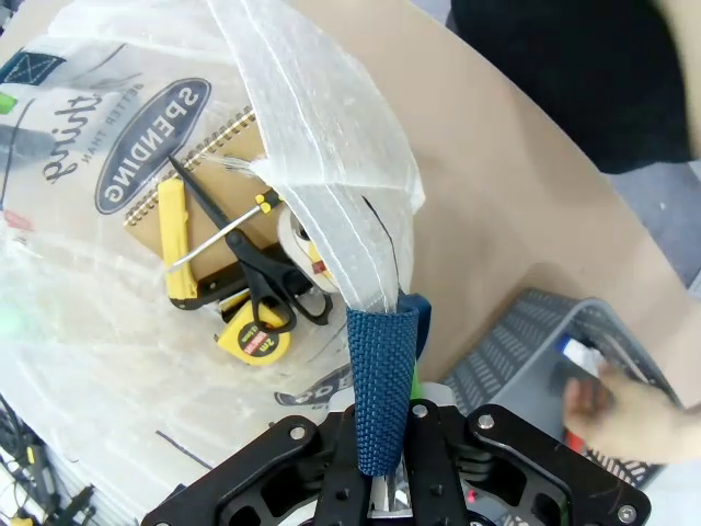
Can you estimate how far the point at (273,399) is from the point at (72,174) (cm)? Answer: Approximately 36.9 cm.
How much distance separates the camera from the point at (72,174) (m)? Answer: Approximately 0.398 m.
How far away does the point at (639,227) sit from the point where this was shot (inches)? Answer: Approximately 14.7 in.
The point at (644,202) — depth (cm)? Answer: Approximately 111.3 cm.
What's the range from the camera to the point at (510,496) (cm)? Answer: Approximately 8.8 cm.
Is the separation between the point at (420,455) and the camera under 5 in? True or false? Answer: True.
